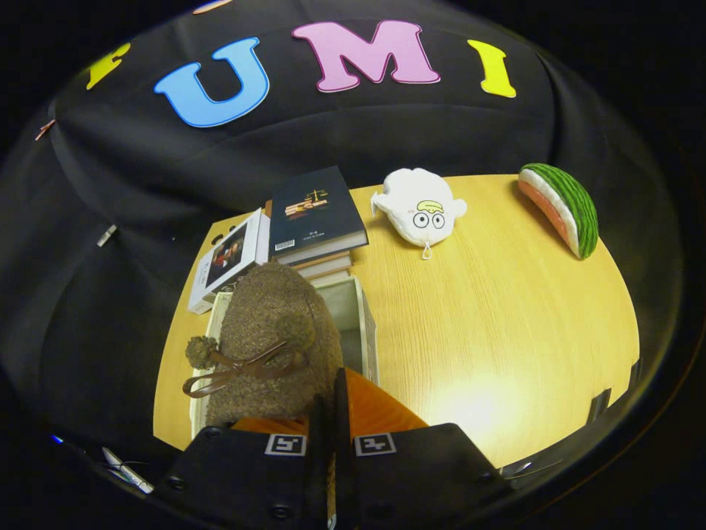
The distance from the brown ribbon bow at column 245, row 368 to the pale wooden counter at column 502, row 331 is 39.2 centimeters.
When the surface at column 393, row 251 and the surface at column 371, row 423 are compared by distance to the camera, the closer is the surface at column 371, row 423.
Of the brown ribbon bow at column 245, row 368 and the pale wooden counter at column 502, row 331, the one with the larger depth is the pale wooden counter.
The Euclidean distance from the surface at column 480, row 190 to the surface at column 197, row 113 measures 82.4 centimeters.
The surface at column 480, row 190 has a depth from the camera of 57.2 centimeters.
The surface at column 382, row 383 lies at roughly 32.7 centimeters from the camera.
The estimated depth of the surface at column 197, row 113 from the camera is 43.2 centimeters.
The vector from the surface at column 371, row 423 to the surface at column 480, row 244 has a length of 47.9 centimeters.
